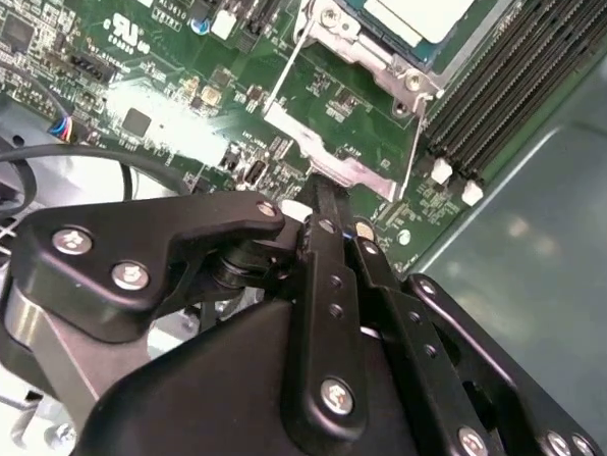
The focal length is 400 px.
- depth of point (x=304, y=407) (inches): 2.3
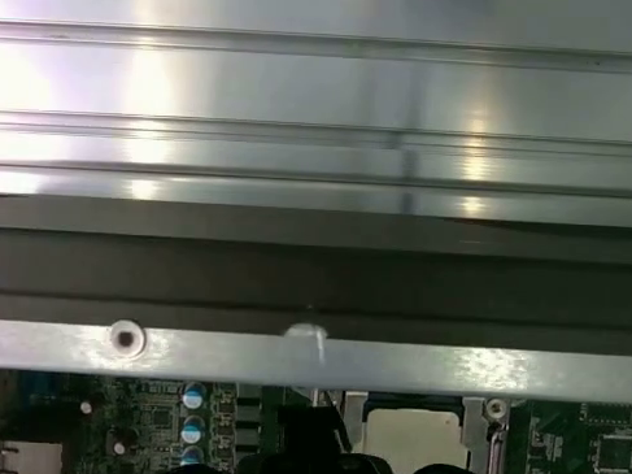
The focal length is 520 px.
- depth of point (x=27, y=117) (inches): 8.6
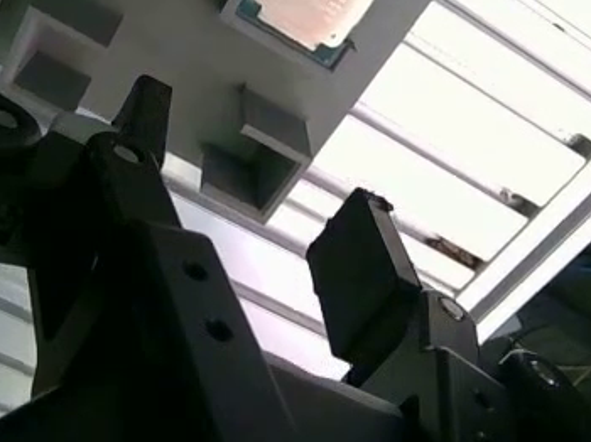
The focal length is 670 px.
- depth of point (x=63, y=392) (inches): 2.8
